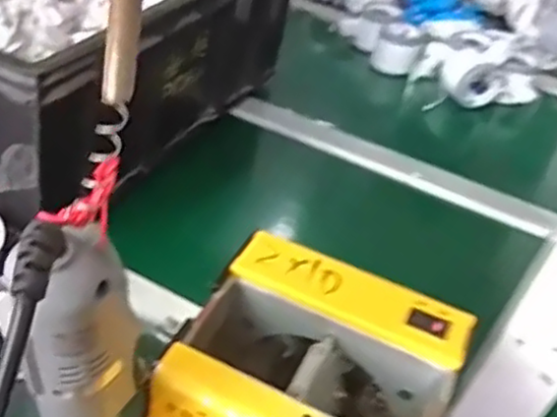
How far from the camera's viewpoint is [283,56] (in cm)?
118.2

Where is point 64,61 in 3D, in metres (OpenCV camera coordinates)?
(-0.148, -0.102, 0.472)

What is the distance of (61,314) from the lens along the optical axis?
0.653 feet

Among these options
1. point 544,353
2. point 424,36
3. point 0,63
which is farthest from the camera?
point 424,36

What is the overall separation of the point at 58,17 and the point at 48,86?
269mm

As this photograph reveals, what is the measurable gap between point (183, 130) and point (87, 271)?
0.528 m

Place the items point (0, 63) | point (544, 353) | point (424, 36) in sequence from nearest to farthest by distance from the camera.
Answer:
point (544, 353) → point (0, 63) → point (424, 36)

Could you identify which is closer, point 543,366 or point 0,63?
point 543,366

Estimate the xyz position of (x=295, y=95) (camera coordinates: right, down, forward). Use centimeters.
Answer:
(2.5, -19.0, 121.5)

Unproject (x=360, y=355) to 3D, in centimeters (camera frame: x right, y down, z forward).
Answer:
(4.1, 7.6, 36.1)

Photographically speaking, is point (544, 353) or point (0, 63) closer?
point (544, 353)

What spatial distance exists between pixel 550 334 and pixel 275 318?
142 millimetres

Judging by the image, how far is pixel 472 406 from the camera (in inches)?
16.47

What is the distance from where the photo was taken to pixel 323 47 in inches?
48.09

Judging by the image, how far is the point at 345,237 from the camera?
961 millimetres

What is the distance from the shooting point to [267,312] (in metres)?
0.365

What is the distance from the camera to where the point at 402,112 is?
0.990 metres

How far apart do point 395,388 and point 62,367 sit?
0.648 ft

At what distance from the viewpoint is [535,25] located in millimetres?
1075

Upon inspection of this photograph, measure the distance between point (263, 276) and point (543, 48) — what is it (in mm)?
845

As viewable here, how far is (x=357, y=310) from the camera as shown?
1.185ft
